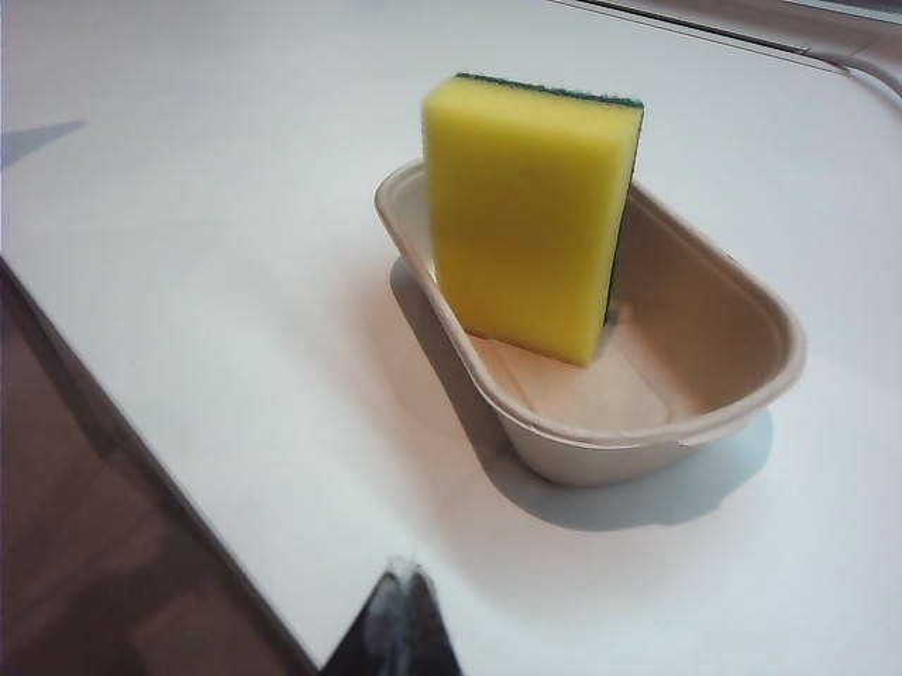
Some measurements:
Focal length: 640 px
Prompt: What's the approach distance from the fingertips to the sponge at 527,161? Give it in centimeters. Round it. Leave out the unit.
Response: 15

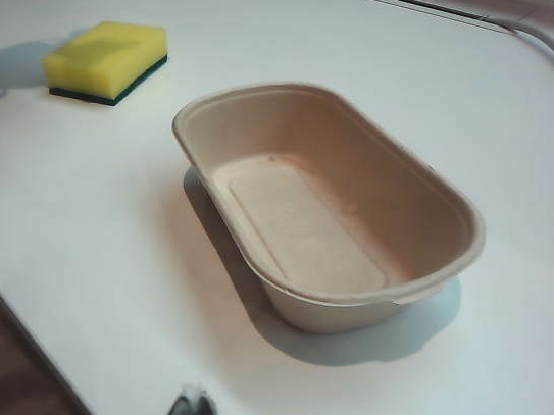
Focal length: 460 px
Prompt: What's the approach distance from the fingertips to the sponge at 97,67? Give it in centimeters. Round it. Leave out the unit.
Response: 33

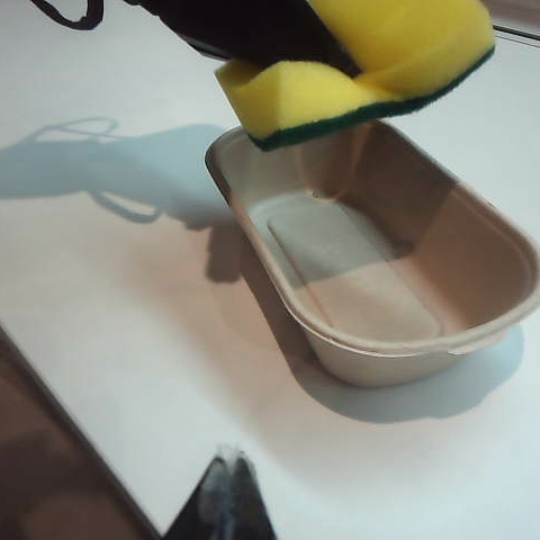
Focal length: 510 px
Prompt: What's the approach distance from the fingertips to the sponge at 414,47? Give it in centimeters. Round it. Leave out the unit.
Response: 16

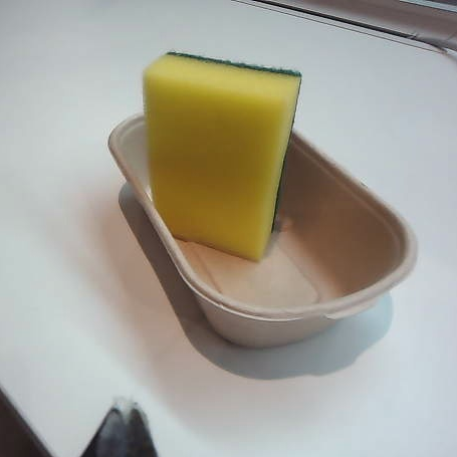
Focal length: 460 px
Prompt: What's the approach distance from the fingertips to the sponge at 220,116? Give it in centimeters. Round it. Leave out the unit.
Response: 15

